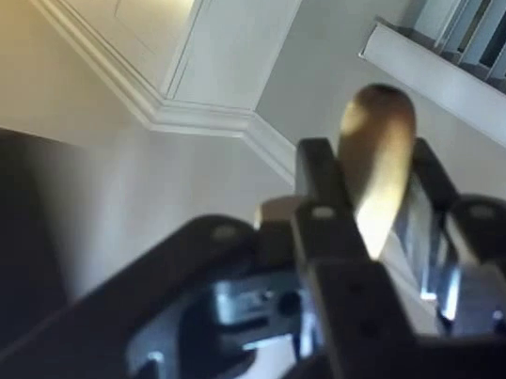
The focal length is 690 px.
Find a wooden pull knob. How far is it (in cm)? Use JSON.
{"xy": [379, 131], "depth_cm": 15.3}
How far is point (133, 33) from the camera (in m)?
1.949
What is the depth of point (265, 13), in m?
1.837
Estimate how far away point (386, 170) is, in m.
0.154
